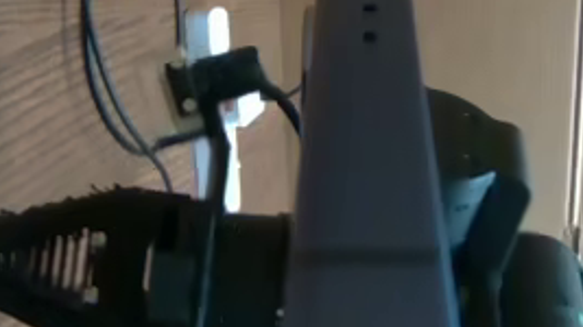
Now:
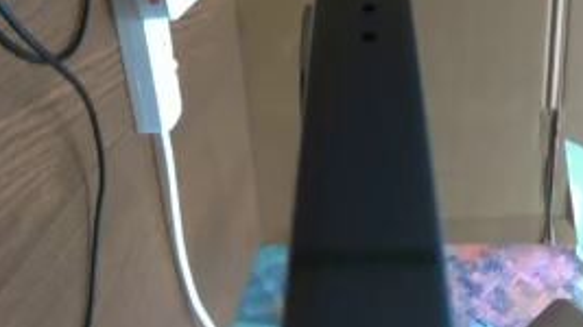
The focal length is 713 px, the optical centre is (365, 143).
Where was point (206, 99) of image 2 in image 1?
[258, 200]
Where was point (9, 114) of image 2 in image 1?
hidden
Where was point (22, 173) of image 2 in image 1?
hidden
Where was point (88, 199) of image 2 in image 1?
hidden
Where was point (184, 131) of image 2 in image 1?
hidden
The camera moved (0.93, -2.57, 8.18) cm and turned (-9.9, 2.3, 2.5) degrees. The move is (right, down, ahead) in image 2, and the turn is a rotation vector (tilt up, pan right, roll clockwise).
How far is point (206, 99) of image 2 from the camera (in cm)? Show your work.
Same point in image 1: (258, 200)
Lens distortion: small
With the camera's turn undone = (258, 200) rotated by (9.9, -2.3, -2.5) degrees = (228, 82)
Parallax in x = 228 - 206 = 22 px
Pixels from centre = 228 - 365 = -137 px
Depth = (focal length × move right - pixels from centre × move ahead) / parallax = (713 × 0.93 - (-137) × 8.18) / 22 = (663.09 - (-1120.66)) / 22 = 1783.75 / 22 = 81.1 cm
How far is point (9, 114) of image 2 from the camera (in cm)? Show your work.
Same point in image 1: hidden, so can't triangulate
Depth ≈ 41.2 cm
